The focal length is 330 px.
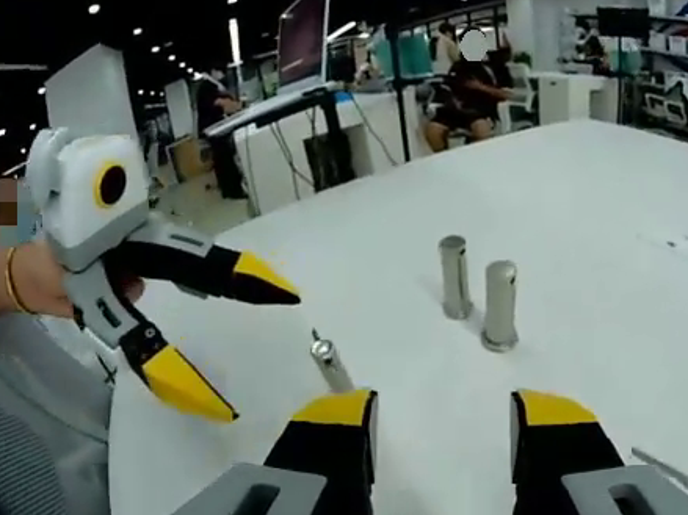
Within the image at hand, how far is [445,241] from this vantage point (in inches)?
8.89

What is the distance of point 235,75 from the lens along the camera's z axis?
4.42m

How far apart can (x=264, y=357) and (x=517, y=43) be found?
245.42 inches

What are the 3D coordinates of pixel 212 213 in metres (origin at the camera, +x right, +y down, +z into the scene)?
(-1.373, -0.425, 3.215)

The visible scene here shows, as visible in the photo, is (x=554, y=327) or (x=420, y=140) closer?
(x=554, y=327)

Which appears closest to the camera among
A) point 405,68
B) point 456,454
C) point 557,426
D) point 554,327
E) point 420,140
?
point 557,426

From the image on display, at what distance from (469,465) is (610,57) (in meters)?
4.26

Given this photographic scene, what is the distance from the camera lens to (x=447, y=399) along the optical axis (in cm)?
18.8

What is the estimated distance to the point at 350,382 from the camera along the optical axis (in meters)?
0.19

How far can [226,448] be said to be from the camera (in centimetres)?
19.6

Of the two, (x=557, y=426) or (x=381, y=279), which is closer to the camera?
(x=557, y=426)

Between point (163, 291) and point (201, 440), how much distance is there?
0.874 feet

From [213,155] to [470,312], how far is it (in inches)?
142.33

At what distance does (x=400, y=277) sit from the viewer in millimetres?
312

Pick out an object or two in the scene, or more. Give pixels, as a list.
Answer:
- thin loose cotter pin (665, 468)

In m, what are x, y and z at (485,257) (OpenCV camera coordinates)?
(0.137, 0.000, 0.304)

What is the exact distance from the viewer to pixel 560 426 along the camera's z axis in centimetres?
6.6

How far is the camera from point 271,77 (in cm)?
426.3
